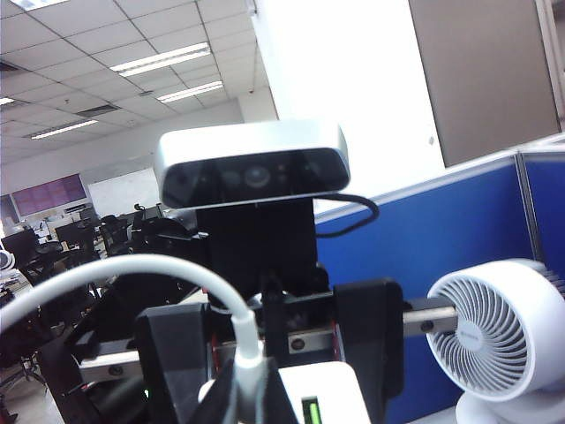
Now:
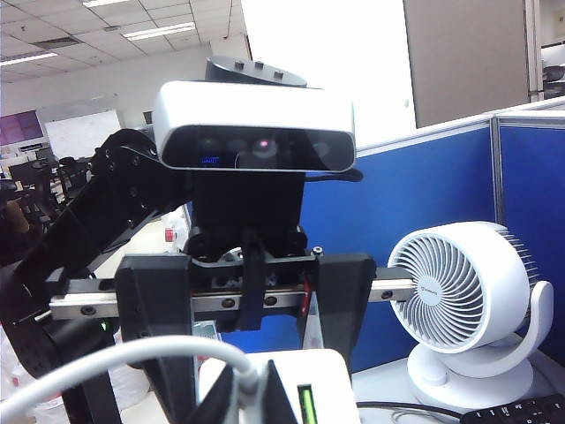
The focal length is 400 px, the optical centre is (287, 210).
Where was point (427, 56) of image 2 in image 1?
[448, 94]
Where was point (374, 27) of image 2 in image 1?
[392, 71]
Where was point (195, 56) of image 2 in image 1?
[224, 111]
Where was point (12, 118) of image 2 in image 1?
[58, 183]
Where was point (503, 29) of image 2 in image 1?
[522, 60]
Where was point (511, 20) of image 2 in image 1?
[529, 51]
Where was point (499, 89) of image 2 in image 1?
[525, 118]
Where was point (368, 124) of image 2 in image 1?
[395, 164]
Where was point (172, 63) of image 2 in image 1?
[203, 119]
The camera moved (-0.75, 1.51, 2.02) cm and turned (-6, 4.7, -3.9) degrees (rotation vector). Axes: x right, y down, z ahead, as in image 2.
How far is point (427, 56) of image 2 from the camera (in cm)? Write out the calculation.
In image 1: (448, 94)
Lens distortion: small
Without the rotation = (448, 94) rotated by (6, -4.7, 3.9) degrees = (425, 62)
Parallax in y = 62 - 56 = 6 px, too small to triangulate
Depth by eye ≈ 197.9 cm
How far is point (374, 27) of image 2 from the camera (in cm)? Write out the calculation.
In image 1: (392, 71)
Lens distortion: small
Without the rotation = (392, 71) rotated by (6, -4.7, 3.9) degrees = (372, 32)
Parallax in y = 32 - 27 = 5 px, too small to triangulate
Depth by eye ≈ 193.7 cm
